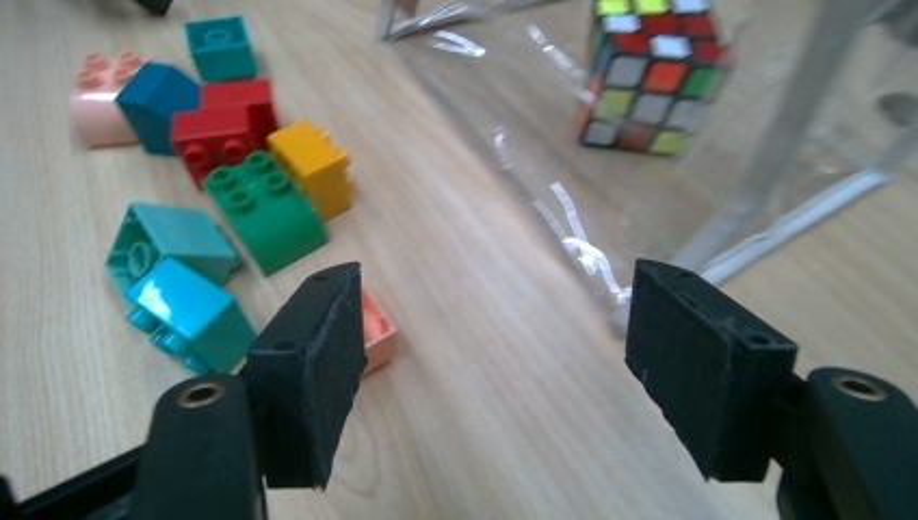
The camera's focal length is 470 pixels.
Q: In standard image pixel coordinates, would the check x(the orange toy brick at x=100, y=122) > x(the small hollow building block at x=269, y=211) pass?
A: no
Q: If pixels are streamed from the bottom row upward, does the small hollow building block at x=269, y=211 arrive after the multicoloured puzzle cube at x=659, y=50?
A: no
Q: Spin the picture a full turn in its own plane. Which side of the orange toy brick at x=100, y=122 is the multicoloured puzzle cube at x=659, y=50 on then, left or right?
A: right
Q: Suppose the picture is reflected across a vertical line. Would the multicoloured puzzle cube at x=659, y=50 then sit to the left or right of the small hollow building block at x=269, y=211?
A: left
